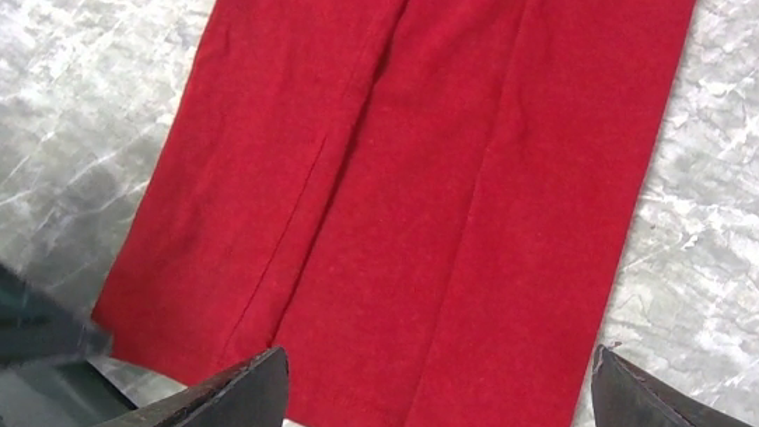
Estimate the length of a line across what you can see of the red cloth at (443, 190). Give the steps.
Physical size: about 27.9 cm
Opposite edges: (178, 113), (622, 242)
Size in pixels = sqrt((622 - 178)^2 + (242 - 113)^2) = 462 px
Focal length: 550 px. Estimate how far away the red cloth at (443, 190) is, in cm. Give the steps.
Distance = focal length * physical size / size in pixels = 550 * 27.9 / 462 = 33.2 cm
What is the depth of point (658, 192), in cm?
29.6
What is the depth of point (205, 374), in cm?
33.0
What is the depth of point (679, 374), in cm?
29.2
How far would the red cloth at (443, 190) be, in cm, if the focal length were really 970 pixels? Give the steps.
Distance = focal length * physical size / size in pixels = 970 * 27.9 / 462 = 58.6 cm
